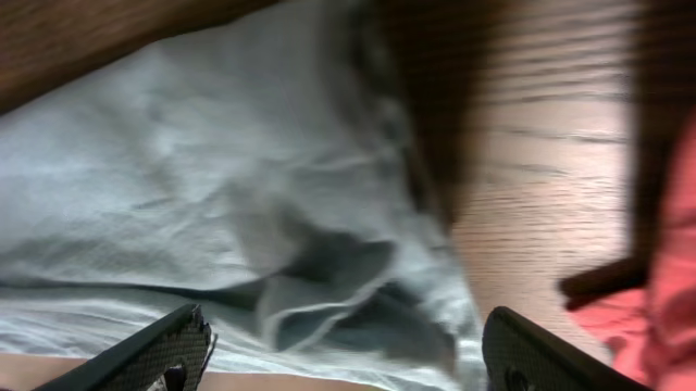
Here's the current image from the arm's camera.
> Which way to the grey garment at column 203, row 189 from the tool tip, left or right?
left
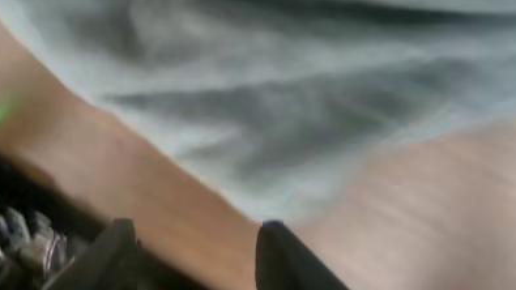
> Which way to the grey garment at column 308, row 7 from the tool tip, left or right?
right
